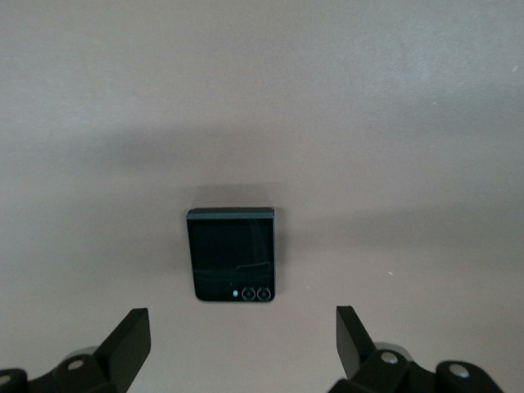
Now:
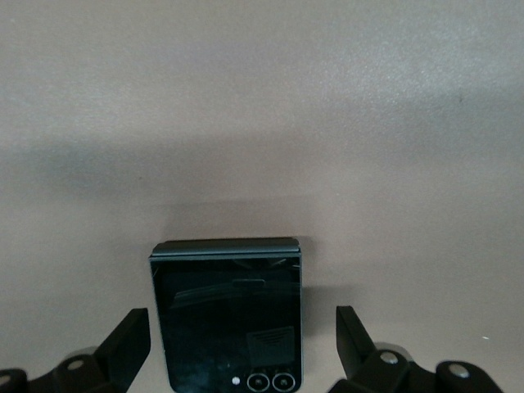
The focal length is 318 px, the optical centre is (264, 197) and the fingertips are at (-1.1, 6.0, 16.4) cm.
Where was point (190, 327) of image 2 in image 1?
[209, 259]
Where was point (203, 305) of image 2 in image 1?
[217, 246]
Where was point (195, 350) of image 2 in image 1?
[211, 273]
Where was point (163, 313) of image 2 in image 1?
[193, 250]
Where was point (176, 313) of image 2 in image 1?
[201, 250]
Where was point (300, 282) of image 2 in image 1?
[273, 233]
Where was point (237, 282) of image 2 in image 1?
[237, 232]
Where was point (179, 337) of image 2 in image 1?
[202, 265]
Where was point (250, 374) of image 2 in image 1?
[244, 288]
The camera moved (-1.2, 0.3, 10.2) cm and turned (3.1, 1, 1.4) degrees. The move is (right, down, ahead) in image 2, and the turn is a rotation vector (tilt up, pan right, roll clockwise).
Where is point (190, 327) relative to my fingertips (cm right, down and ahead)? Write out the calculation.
In image 1: (209, 259)
Lens distortion: small
Corrected for the turn = (209, 259) rotated by (-3.1, -1, -1.4) degrees = (204, 279)
Parallax in y = 279 - 327 = -48 px
Pixels from centre = 279 - 197 = 82 px
Depth = (focal length × move down - pixels from centre × move ahead) / parallax = (318 × 0.3 - 82 × 10.2) / (-48) = (95.4 - 836.4) / (-48) = -741 / (-48) = 15.4 cm
Right of the camera = (x - centre x) × depth / focal length = (190 - 264) × 15.4 / 318 = -3.6 cm
Down from the camera = (y - centre y) × depth / focal length = (327 - 197) × 15.4 / 318 = 6.3 cm
From the fingertips = (right, down, depth) - fingertips = (-3.6, 6.3, 15.4) - (-1.1, 6.0, 16.4) = (-2.5, 0.3, -1.0) cm
Between the fingers? maybe
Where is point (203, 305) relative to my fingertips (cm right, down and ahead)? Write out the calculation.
In image 1: (217, 246)
Lens distortion: small
Corrected for the turn = (217, 246) rotated by (-3.1, -1, -1.4) degrees = (212, 265)
Parallax in y = 265 - 305 = -40 px
Pixels from centre = 265 - 197 = 68 px
Depth = (focal length × move down - pixels from centre × move ahead) / parallax = (318 × 0.3 - 68 × 10.2) / (-40) = (95.4 - 693.6) / (-40) = -598.2 / (-40) = 15.0 cm
Right of the camera = (x - centre x) × depth / focal length = (203 - 264) × 15.0 / 318 = -2.9 cm
Down from the camera = (y - centre y) × depth / focal length = (305 - 197) × 15.0 / 318 = 5.1 cm
From the fingertips = (right, down, depth) - fingertips = (-2.9, 5.1, 15.0) - (-1.1, 6.0, 16.4) = (-1.8, -0.9, -1.4) cm
Between the fingers? maybe
